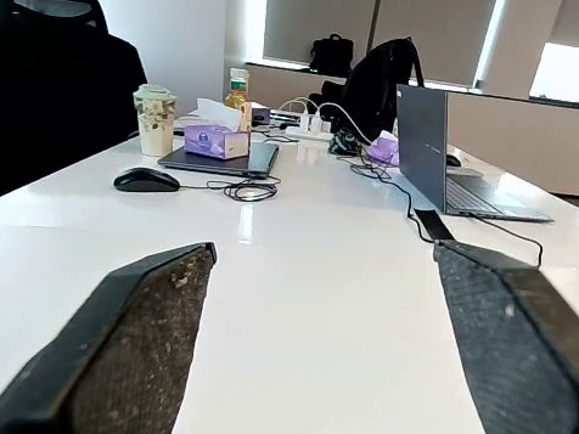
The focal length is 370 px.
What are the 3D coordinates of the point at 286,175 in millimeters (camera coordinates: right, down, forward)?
(-6, -96, 867)

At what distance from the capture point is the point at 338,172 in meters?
0.94

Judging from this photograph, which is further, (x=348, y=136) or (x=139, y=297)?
(x=348, y=136)

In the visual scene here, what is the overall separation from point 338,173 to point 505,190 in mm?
435

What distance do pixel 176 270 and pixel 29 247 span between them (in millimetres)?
472

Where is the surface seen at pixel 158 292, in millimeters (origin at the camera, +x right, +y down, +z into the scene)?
(-25, 15, 73)

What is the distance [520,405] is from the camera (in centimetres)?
5.8

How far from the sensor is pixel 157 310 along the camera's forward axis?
72 mm

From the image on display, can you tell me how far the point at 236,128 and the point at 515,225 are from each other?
62.9 cm

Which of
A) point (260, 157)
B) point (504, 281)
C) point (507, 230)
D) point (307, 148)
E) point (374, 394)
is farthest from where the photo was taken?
point (307, 148)

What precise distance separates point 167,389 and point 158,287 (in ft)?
0.07

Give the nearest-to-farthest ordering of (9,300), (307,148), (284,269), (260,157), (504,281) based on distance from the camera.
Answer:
1. (504,281)
2. (9,300)
3. (284,269)
4. (260,157)
5. (307,148)

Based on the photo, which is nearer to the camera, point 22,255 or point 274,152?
point 22,255

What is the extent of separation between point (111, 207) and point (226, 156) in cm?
32.1

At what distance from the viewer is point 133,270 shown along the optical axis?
0.07m

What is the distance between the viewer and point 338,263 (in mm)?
491

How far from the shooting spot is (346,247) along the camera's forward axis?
54.3 cm

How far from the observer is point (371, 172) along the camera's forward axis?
970 mm

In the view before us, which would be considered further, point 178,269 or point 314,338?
point 314,338

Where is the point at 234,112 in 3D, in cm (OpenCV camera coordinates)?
(-12.3, -23.5, 85.1)

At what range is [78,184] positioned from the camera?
2.205 ft

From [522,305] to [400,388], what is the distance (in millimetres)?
275

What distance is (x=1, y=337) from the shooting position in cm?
32.0
